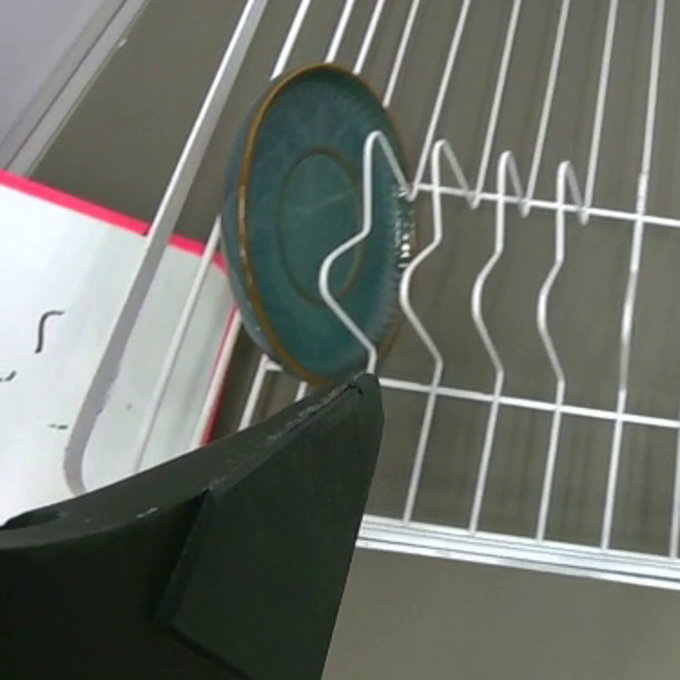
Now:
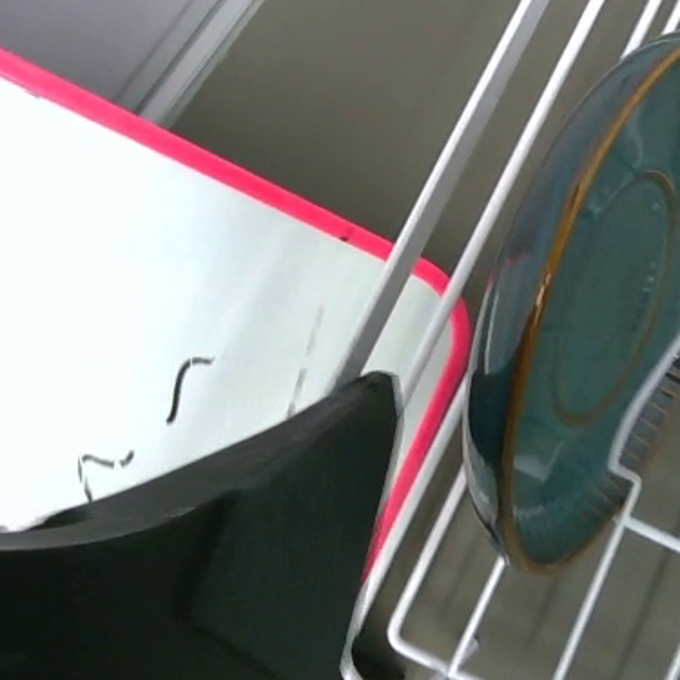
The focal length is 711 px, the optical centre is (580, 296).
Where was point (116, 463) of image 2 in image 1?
[3, 379]
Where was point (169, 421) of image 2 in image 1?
[37, 352]
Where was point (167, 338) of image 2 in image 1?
[25, 300]
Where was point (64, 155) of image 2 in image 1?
out of view
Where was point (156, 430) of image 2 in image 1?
[29, 358]
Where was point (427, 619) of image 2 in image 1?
hidden
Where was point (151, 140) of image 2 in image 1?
[5, 180]
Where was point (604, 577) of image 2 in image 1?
hidden
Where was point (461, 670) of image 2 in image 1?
hidden
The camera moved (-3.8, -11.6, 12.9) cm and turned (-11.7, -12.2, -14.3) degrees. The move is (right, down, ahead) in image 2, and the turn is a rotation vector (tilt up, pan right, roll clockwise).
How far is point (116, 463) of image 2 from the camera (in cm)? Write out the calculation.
Match in image 1: (3, 379)
Lens distortion: too large to triangulate
Depth by eye ≈ 17.3 cm
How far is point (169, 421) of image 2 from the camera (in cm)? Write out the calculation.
Match in image 1: (37, 352)
Lens distortion: too large to triangulate
Depth by eye ≈ 17.9 cm
